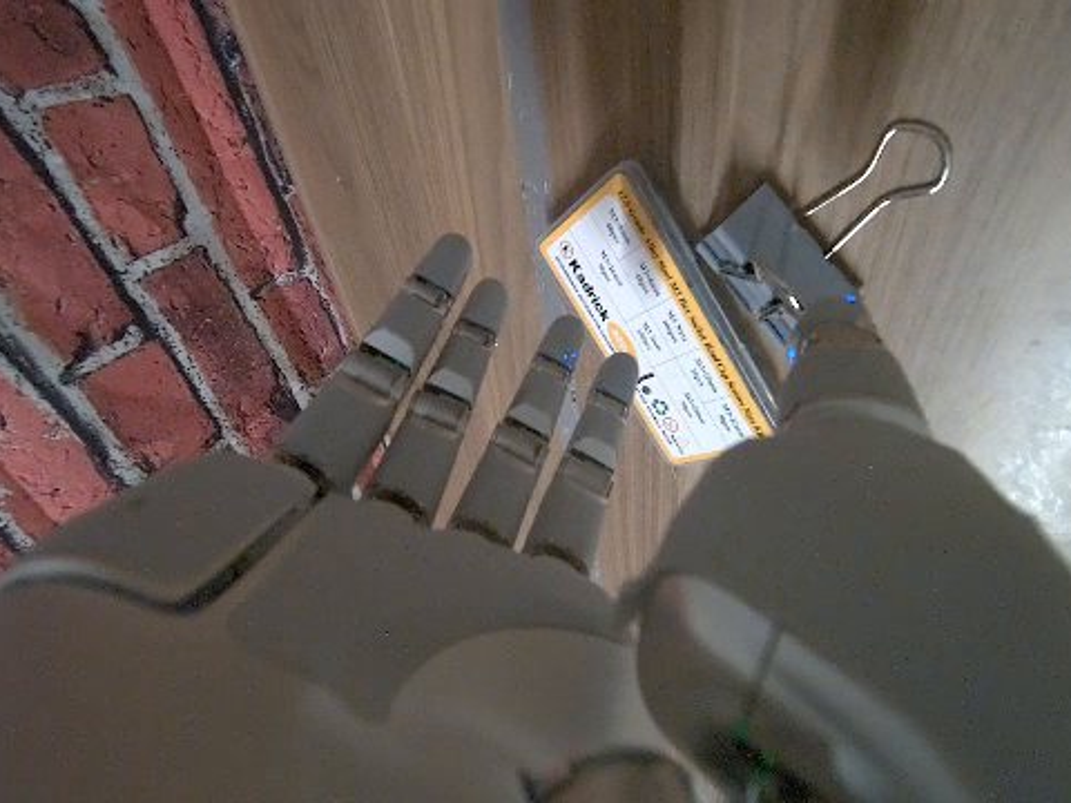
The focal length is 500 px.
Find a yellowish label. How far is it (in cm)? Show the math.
Location: (603, 253)
Edges: (608, 354), (695, 302)
Apparent span = √((695 - 608)² + (354 - 302)²) = 101 px
Actual span ≈ 4.6 cm
Depth = focal length · actual span / apparent span = 500 · 4.6 / 101 = 22.8 cm
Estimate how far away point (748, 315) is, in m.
0.204
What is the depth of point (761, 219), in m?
0.177
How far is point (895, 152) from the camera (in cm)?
15.0
